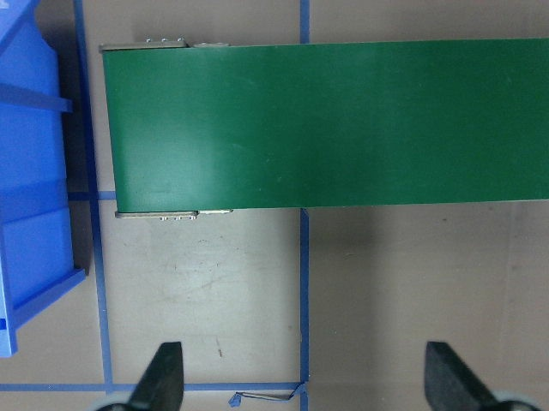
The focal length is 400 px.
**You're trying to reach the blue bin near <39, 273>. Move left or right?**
left

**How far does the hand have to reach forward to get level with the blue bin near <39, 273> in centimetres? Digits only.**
22.5

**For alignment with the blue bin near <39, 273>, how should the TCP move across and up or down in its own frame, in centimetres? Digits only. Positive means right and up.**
[-24.7, -3.4]

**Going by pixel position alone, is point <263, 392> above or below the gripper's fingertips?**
below

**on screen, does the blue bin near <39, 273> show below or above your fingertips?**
above

